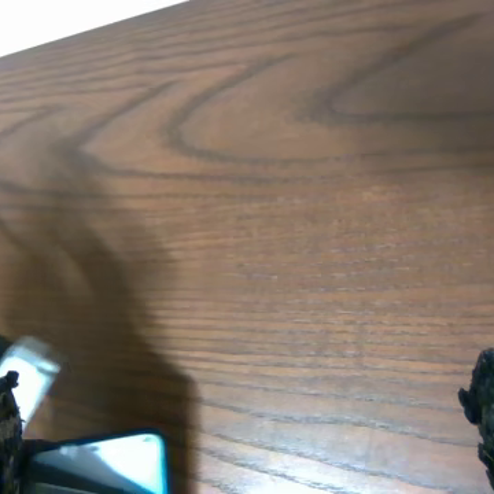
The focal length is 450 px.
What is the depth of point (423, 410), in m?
0.241
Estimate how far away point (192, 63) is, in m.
0.327
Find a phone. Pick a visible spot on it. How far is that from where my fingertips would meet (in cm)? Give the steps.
Where the fingertips would meet: at (228, 408), depth ≈ 9.5 cm
Phone: at (113, 464), depth ≈ 26.5 cm
Ahead = object depth − fingertip depth = 26.5 − 9.5 = 17.0 cm
Right of the fingertips ≈ -6.9 cm
Down from the fingertips ≈ 9.7 cm
Straight-line distance = √(ahead² + right² + down²) = √(17.0² + (-6.9)² + 9.7²) = 20.8 cm
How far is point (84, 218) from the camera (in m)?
0.344
